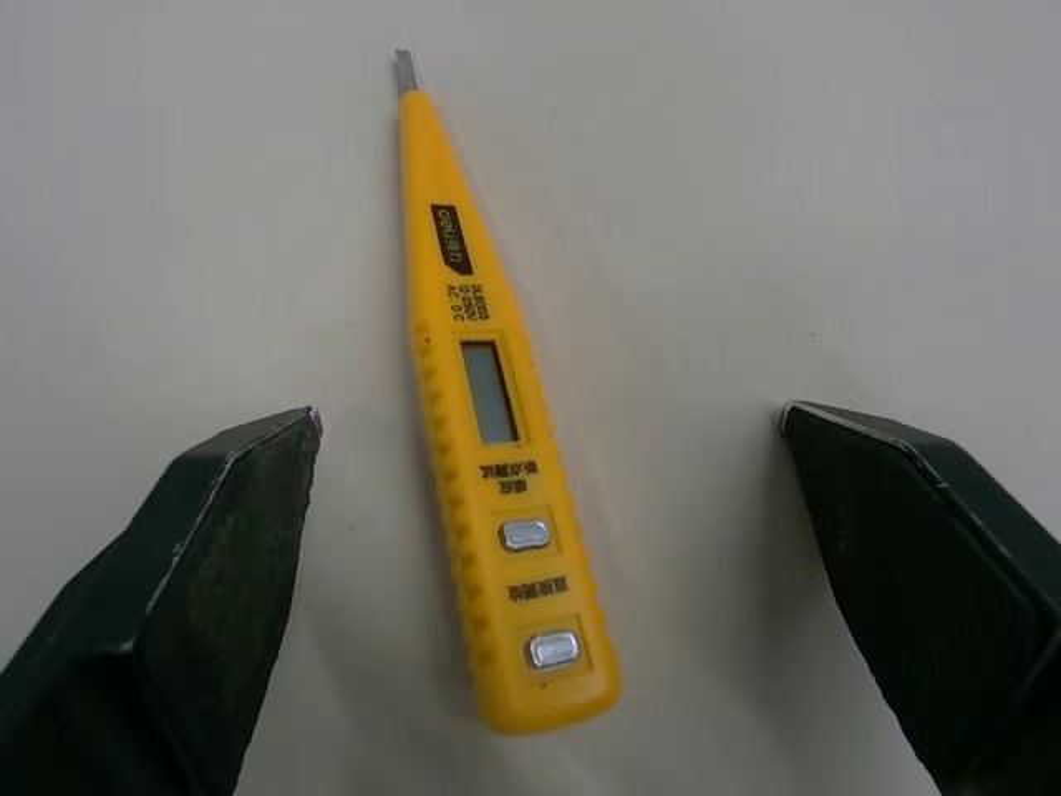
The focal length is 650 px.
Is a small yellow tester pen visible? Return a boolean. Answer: true
